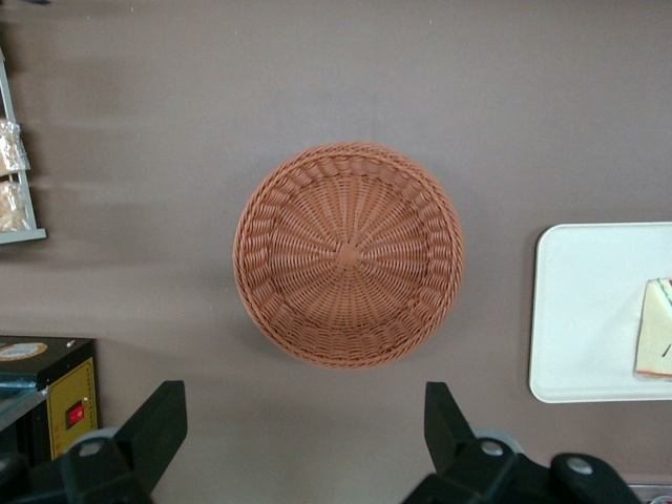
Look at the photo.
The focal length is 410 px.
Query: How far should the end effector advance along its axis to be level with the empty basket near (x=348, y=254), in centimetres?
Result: 39.8 cm
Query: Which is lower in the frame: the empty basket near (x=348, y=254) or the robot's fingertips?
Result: The robot's fingertips
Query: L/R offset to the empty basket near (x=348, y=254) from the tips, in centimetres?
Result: Right 2.7 cm
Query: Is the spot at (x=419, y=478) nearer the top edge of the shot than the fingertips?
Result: No
